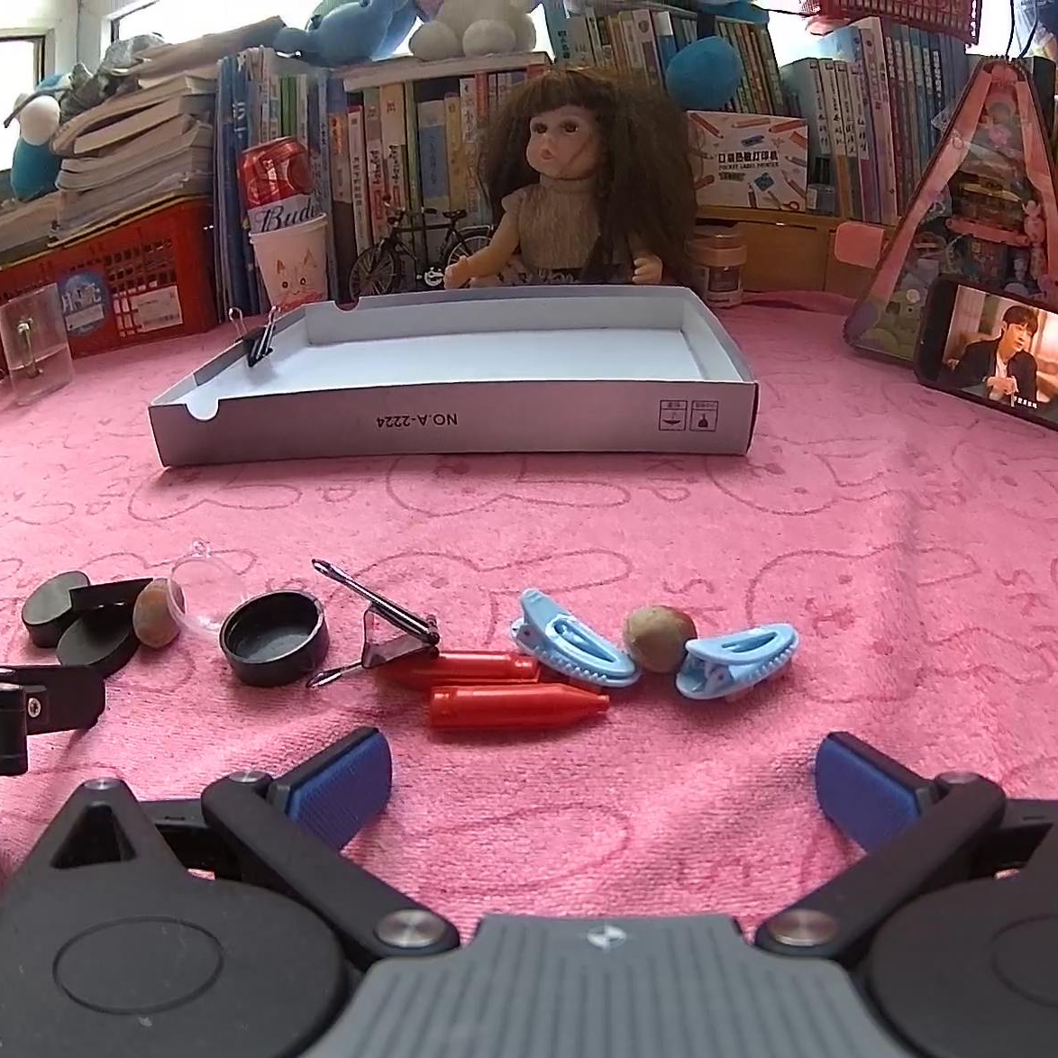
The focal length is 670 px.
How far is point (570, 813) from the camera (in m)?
0.148
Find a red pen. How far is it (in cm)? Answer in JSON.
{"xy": [519, 706], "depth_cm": 16.6}
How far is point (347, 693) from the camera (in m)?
0.177
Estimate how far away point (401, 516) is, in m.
0.255
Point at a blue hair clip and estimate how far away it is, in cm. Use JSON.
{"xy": [564, 644], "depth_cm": 17.9}
